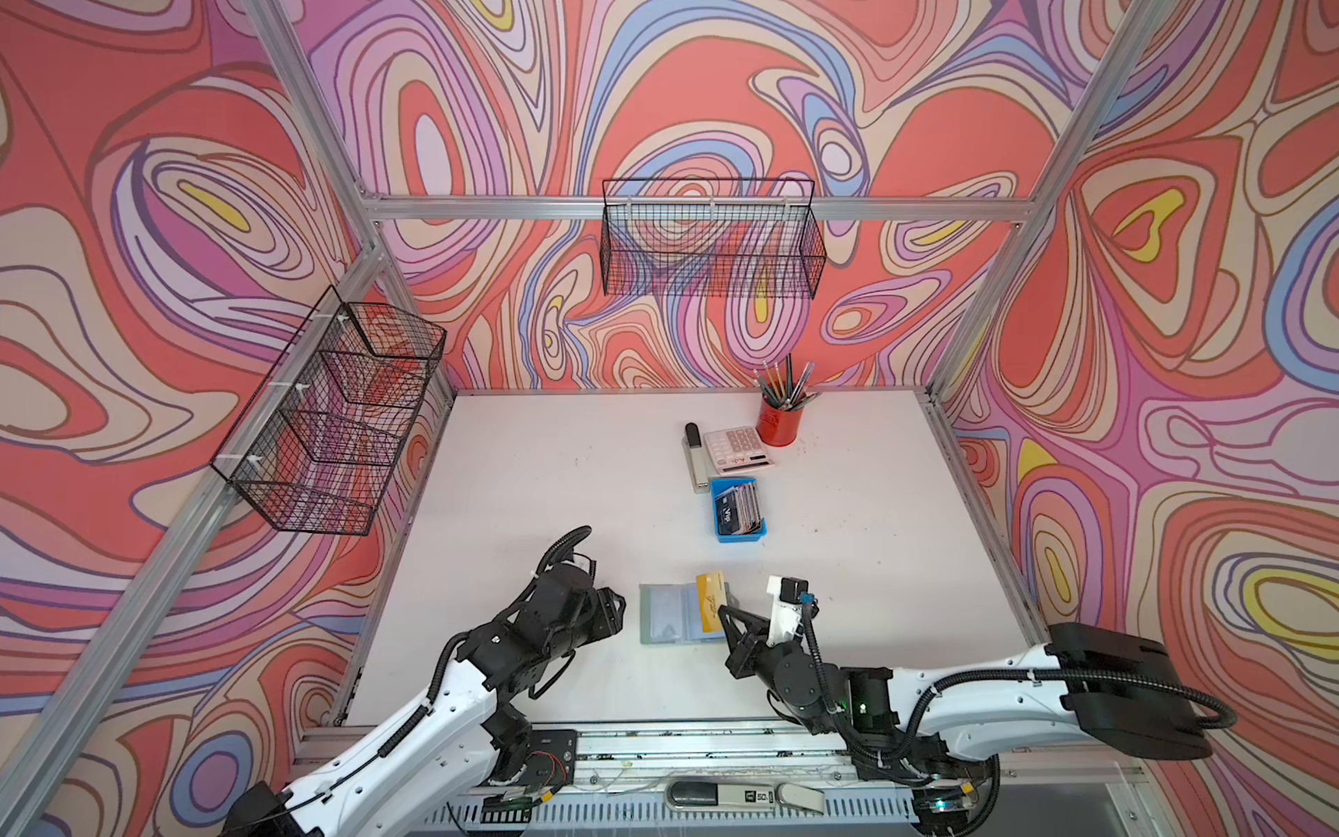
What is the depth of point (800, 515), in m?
1.036
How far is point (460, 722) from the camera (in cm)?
51.8
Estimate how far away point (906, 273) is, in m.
1.064
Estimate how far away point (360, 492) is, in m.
0.747
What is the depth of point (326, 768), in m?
0.448
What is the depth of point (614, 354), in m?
1.207
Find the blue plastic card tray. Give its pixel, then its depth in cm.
(719, 485), 103.0 cm
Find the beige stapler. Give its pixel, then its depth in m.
(693, 437), 1.083 m
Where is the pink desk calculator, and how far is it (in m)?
(737, 450), 1.104 m
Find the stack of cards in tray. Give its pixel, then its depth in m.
(739, 514), 0.973 m
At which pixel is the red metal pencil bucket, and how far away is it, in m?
(779, 427), 1.107 m
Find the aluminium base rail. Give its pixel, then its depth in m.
(630, 768), 0.741 m
